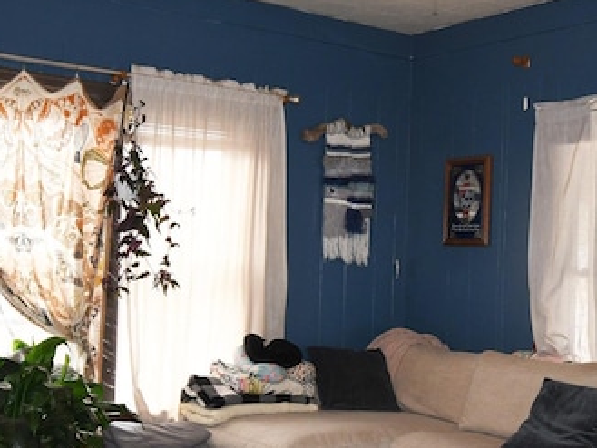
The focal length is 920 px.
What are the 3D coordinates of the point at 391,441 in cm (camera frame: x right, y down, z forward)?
(44, 103, 432)

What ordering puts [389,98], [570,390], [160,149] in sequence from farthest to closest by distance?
[389,98], [160,149], [570,390]

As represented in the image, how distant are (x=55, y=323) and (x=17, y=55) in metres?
1.26

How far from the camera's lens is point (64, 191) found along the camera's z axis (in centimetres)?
448

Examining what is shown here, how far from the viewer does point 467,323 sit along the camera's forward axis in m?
5.26

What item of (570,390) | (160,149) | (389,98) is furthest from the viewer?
(389,98)

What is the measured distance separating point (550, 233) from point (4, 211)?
8.76 ft

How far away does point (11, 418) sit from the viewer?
3.73 meters

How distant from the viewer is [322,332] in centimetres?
543

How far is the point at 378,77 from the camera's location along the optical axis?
564 centimetres

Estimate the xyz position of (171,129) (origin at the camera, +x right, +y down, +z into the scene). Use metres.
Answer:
(-0.64, -0.48, 4.76)

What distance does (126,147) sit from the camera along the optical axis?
15.3ft

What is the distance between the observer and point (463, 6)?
5007 mm

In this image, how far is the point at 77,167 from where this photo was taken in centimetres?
453

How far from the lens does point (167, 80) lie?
4744mm

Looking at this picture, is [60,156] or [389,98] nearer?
[60,156]

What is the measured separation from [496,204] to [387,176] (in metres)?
0.81

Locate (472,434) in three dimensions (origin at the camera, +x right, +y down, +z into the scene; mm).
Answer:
(825, 998, 4305)

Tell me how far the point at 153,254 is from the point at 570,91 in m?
2.30

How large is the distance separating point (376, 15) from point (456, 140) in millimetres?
862

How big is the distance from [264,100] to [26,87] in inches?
49.7

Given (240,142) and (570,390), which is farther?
(240,142)

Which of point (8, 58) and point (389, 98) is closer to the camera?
point (8, 58)
